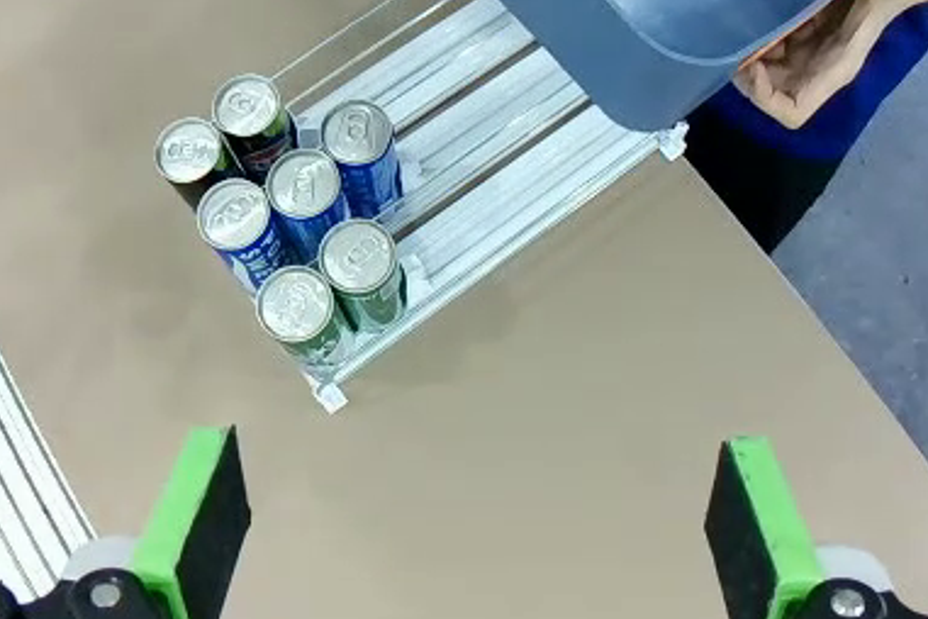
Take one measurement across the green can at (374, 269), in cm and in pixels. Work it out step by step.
True size: about 4.7 cm
Edges: (334, 290), (397, 258)
Apparent size = sqrt((397 - 334)^2 + (290 - 258)^2) = 71 px
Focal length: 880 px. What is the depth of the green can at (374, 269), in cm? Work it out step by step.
Distance from the camera = focal length * true size / apparent size = 880 * 4.7 / 71 = 58.3 cm
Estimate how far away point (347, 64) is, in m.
0.788
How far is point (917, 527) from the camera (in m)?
0.644
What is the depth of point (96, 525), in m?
0.645
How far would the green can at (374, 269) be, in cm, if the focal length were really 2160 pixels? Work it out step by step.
Distance from the camera = focal length * true size / apparent size = 2160 * 4.7 / 71 = 143.0 cm
